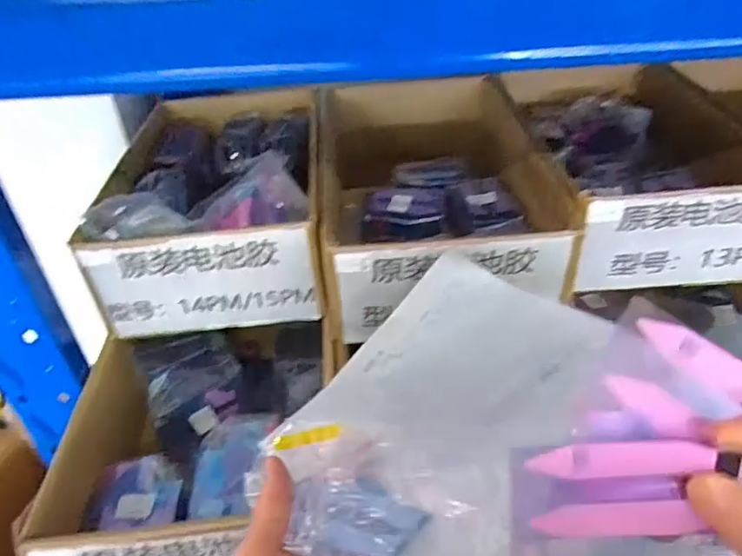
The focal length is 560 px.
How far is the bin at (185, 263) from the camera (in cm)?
65.0
